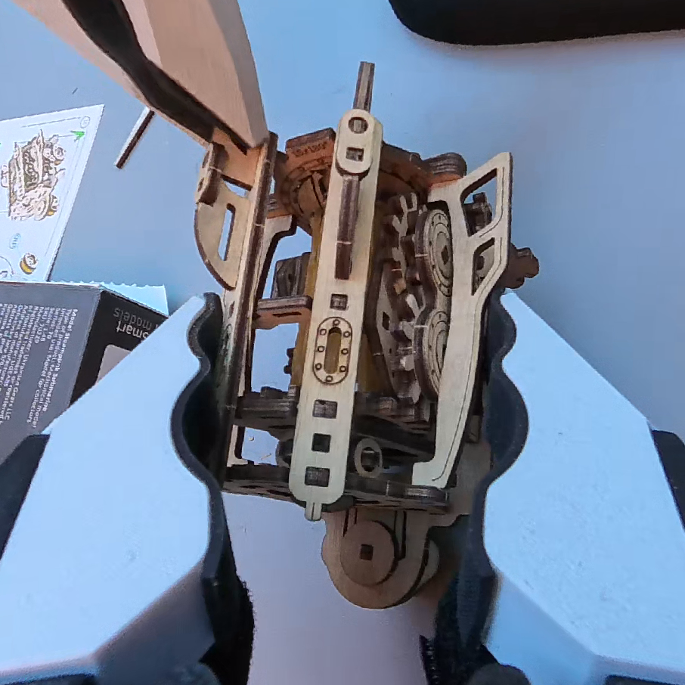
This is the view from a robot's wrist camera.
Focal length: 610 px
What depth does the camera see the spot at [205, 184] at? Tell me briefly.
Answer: Approximately 5.3 inches.
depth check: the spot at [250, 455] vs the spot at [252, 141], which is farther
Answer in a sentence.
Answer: The spot at [250, 455] is deeper.
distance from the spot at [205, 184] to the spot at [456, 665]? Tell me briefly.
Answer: Approximately 5.3 inches.
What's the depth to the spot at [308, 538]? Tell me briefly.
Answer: Close to 7.4 inches.
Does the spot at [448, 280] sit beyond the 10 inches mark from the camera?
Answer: Nope
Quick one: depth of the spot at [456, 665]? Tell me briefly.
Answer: Approximately 6.2 inches.
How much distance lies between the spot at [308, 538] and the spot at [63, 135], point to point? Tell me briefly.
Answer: Around 9.6 inches.
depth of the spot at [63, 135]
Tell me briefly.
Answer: Approximately 12.3 inches.
